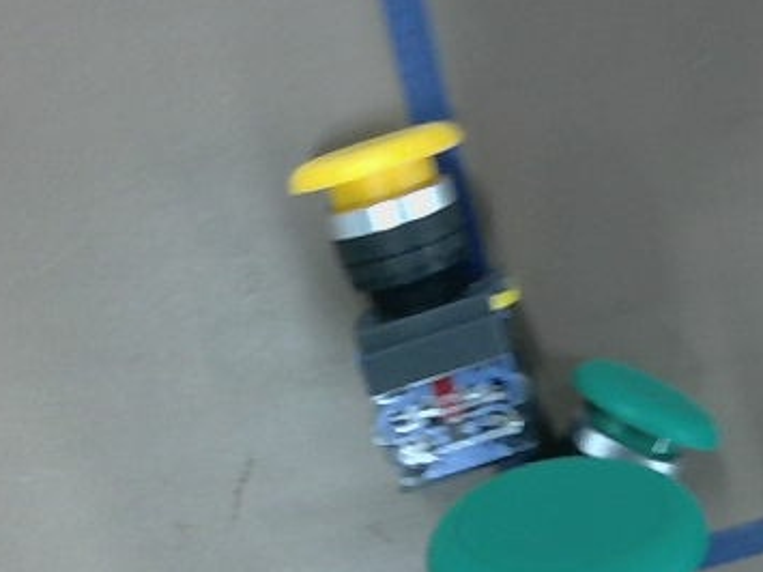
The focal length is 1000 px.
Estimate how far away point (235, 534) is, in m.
0.264
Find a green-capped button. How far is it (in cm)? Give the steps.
Location: (570, 540)
Edge pixels: (430, 545), (706, 545)
Size in pixels = 706 - 430 = 276 px
Actual size ≈ 4.0 cm
Distance from the camera = focal length · actual size / size in pixels = 1000 · 4.0 / 276 = 14.5 cm
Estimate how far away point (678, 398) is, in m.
0.253
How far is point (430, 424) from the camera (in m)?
0.233
